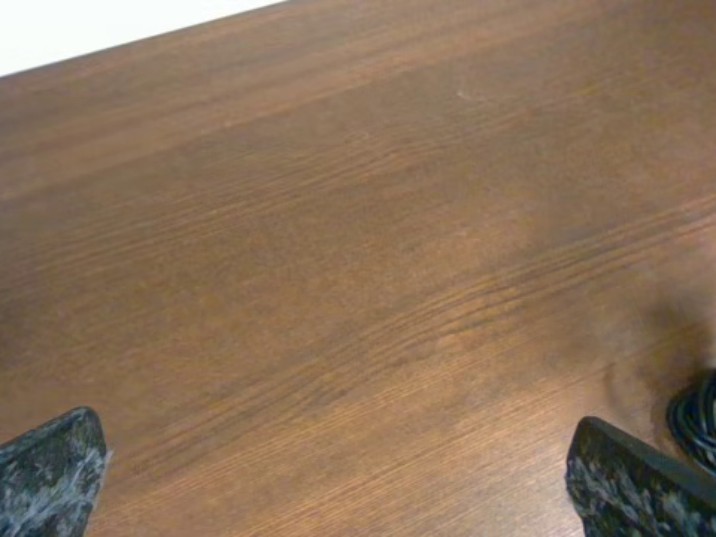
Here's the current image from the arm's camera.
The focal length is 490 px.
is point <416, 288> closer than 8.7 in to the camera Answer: No.
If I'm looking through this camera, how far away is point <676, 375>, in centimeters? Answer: 39.1 cm.
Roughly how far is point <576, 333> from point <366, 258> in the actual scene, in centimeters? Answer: 18.3 cm.
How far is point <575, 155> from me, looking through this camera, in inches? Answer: 18.7 in.
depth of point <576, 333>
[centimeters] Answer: 40.0 cm.
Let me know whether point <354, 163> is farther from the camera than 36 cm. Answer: Yes.
